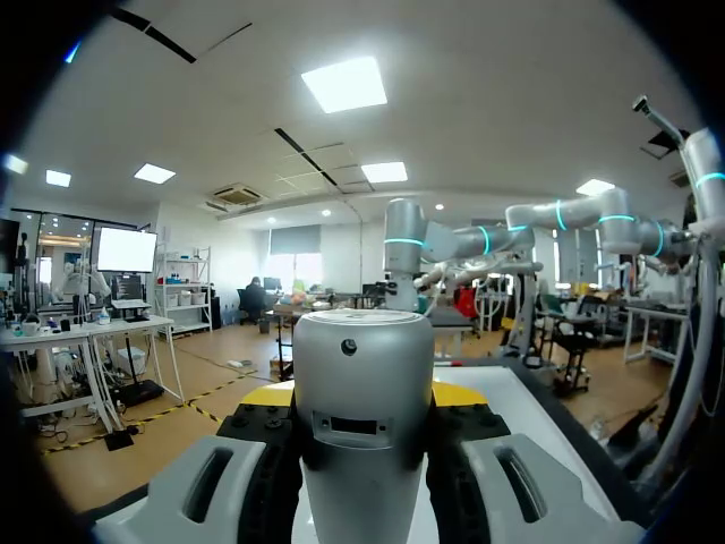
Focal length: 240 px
- the spot at 400,184 distance from the probe near 364,396 (cm): 402
- the spot at 520,228 z-depth (cm): 69
- distance from the spot at 197,349 to the spot at 316,234 (cm): 355
- the probe near 364,396 distance from viewpoint (cm): 7
- the spot at 316,234 minus the spot at 400,184 depth (cm): 164
- farther from lens, the spot at 293,104 or the spot at 414,229: spot at 293,104
